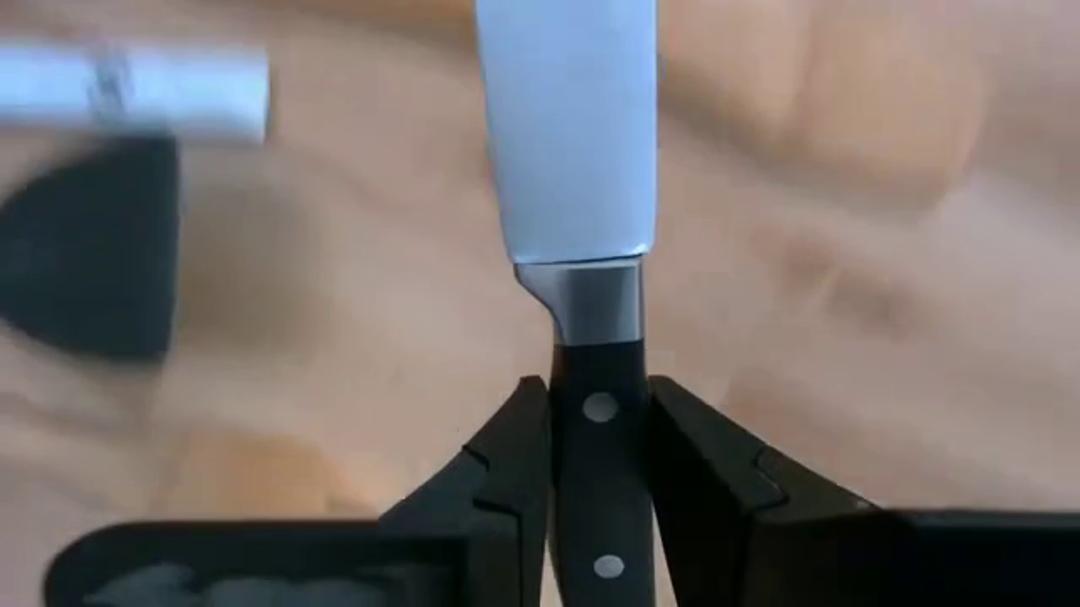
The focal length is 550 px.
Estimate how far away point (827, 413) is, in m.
0.188
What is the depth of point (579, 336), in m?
0.089
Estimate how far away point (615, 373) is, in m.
0.090
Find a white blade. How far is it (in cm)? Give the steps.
Pixel: (567, 49)
Endpoints: (490, 131), (655, 131)
Span in pixels = 655 - 490 = 165 px
Physical span ~ 2.6 cm
Distance from the camera = focal length * physical span / span in pixels = 550 * 2.6 / 165 = 8.7 cm
